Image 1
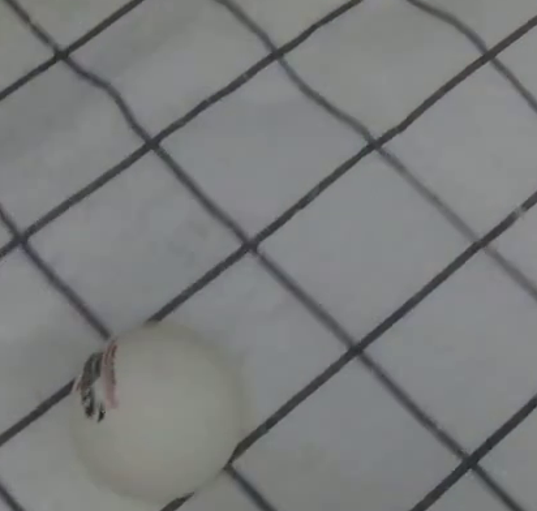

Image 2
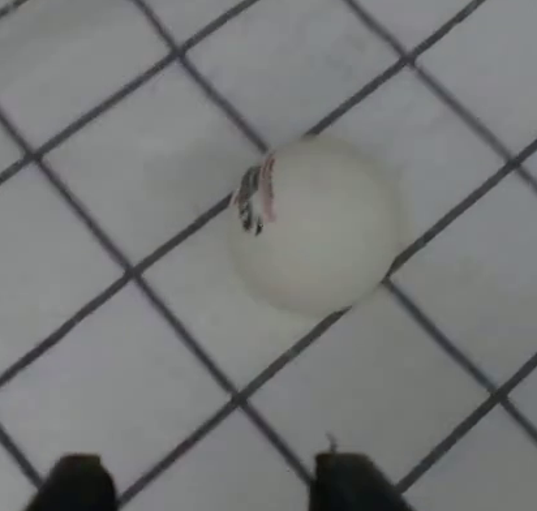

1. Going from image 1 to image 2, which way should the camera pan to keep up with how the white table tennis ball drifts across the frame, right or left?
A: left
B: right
B
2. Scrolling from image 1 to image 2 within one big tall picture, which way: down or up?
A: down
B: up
A
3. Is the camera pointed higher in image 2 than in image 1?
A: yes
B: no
B
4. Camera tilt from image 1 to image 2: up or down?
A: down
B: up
A
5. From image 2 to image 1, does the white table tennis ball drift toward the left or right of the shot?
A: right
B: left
B
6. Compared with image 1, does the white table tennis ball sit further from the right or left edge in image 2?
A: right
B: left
B
